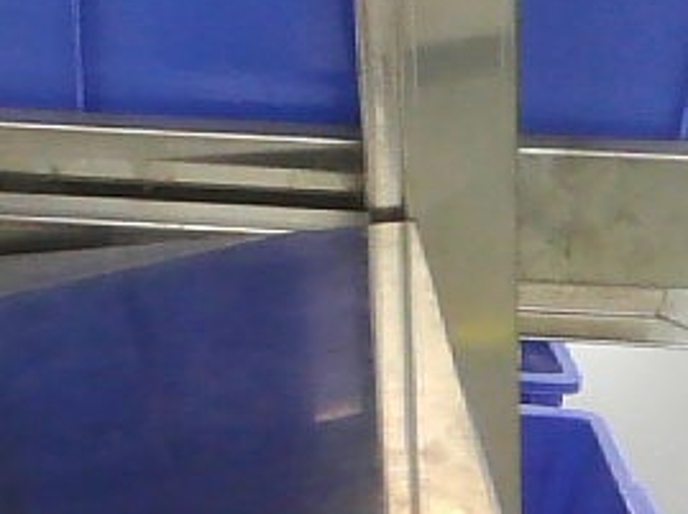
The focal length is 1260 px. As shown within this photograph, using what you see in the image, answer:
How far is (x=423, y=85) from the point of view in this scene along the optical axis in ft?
1.699

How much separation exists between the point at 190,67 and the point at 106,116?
0.150 ft

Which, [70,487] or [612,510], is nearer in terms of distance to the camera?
[70,487]

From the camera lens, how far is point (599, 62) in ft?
2.014

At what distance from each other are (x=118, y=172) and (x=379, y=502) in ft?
0.884

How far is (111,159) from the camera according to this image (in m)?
0.572

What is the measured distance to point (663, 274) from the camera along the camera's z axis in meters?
0.632

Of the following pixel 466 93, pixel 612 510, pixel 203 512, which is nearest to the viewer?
pixel 203 512

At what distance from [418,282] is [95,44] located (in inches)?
7.98

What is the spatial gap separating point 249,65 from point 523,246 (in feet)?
0.521

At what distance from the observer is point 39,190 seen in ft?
1.892

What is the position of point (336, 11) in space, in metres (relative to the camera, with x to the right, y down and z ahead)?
(-0.004, -0.109, 0.576)

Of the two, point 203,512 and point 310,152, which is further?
point 310,152

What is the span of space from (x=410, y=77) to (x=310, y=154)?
7.3 centimetres

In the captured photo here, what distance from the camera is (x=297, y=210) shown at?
1.885ft

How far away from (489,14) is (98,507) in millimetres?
257

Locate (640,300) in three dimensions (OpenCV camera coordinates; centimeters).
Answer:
(14.9, 2.3, 65.8)

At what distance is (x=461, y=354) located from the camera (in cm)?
56.0

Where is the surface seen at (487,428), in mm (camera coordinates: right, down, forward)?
(64, 78, 577)

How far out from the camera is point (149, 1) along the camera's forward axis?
576mm

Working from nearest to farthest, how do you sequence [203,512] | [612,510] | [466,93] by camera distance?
[203,512] < [466,93] < [612,510]

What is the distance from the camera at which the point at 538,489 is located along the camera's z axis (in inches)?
46.07

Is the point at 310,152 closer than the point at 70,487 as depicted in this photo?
No
